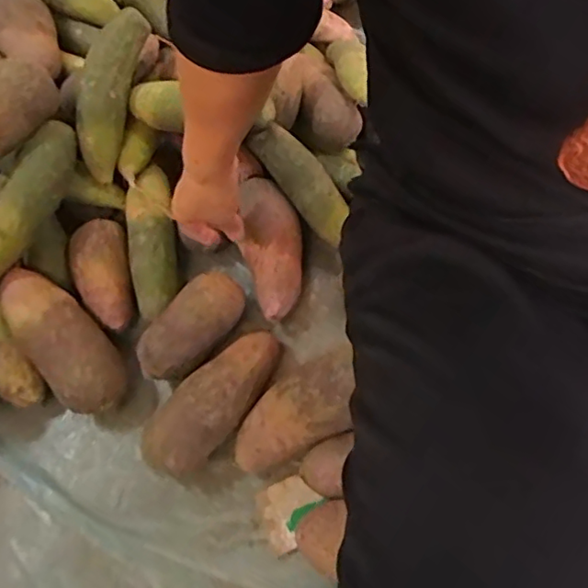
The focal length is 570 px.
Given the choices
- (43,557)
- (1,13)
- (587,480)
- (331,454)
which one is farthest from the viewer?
(1,13)

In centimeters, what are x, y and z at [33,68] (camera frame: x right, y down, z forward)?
(-28.2, -25.5, 66.5)

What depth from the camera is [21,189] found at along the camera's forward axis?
670mm

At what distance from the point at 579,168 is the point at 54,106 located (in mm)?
640

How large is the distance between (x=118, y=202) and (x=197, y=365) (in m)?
0.254

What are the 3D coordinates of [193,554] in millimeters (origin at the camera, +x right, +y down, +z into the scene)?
(-92, 254, 631)

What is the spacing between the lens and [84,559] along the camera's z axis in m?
0.635

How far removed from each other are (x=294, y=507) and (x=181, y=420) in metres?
0.149

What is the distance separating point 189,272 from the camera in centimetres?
73.3

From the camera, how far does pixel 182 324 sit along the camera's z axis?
0.652 meters

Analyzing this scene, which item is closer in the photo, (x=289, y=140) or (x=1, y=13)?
(x=289, y=140)

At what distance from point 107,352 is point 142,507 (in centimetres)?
16.3

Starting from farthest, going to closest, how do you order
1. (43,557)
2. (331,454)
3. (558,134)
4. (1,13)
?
(1,13) > (43,557) > (331,454) > (558,134)

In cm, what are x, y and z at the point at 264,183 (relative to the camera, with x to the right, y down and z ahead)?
(-3.2, -13.7, 69.3)

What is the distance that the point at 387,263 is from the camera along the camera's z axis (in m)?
0.328

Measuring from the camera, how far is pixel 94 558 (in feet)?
2.074

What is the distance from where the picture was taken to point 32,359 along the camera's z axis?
655mm

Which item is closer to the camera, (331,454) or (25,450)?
(331,454)

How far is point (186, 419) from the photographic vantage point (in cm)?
60.3

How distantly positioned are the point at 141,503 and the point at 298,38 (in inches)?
19.71

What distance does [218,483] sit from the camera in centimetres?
65.5

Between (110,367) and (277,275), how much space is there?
200 mm
